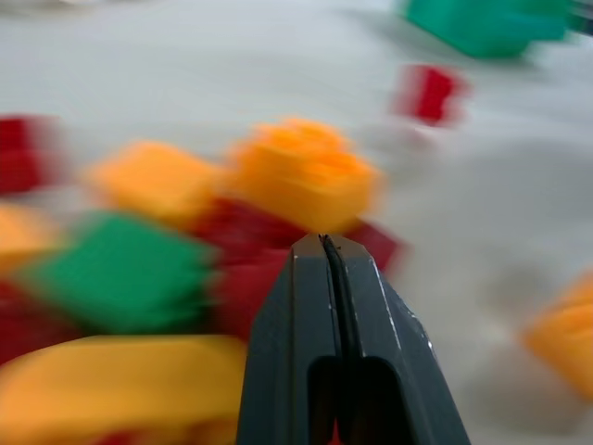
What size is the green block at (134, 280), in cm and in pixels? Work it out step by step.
Physical span ≈ 4.8 cm
Endpoints: (61, 252), (205, 308)
Span in the image = √((205 - 61)² + (308 - 252)²) = 155 px
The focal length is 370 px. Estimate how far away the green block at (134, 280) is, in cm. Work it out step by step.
Depth = focal length × physical span / span in the image = 370 × 4.8 / 155 = 11.5 cm
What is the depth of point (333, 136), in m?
0.154
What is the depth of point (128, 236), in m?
0.122
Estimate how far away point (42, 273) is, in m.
0.108
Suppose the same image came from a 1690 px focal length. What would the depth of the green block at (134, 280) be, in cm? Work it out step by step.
Depth = focal length × physical span / span in the image = 1690 × 4.8 / 155 = 52.3 cm
